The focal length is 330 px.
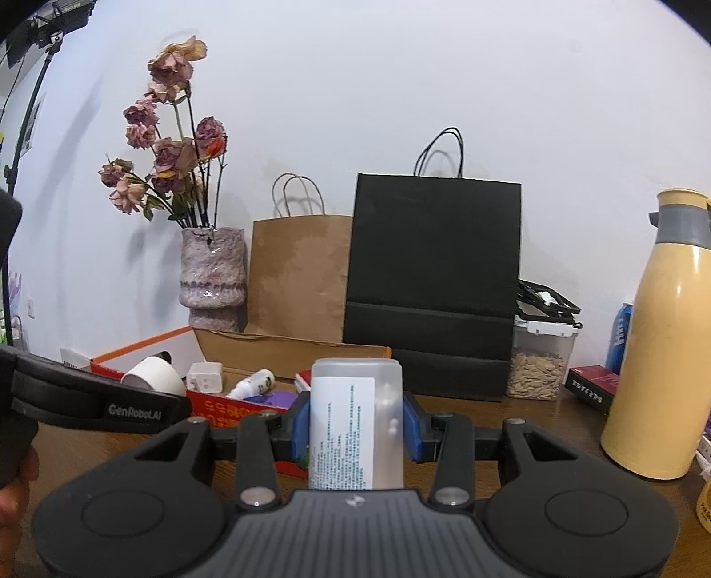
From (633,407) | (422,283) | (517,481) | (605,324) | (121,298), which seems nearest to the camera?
(517,481)

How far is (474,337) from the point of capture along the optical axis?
1.489ft

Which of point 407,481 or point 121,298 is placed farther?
point 121,298

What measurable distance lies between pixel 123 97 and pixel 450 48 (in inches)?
38.72

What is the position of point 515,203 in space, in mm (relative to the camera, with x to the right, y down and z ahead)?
(227, -168, 412)

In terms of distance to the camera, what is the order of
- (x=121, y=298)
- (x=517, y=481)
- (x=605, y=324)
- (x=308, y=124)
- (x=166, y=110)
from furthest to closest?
(x=121, y=298)
(x=166, y=110)
(x=308, y=124)
(x=605, y=324)
(x=517, y=481)

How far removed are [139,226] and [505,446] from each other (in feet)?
3.071

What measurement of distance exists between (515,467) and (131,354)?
441mm

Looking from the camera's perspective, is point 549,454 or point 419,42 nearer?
point 549,454

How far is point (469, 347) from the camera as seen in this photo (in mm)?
457

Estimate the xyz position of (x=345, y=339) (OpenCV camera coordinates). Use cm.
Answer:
(-1.6, 2.7, 50.3)

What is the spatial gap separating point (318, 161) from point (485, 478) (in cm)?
58.7

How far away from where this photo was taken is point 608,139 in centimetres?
43.2

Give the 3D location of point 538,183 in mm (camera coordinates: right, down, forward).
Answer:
(328, -248, 493)

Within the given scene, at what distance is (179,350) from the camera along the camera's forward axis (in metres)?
0.458

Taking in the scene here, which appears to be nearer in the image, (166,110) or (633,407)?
(633,407)

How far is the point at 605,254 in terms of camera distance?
1.579 ft

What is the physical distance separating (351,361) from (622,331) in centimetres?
59.1

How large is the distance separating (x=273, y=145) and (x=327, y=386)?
0.632 metres

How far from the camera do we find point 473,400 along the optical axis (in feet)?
1.515

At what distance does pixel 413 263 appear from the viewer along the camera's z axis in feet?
1.532

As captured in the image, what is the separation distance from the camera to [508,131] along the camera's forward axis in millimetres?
487

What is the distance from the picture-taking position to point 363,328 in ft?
1.621
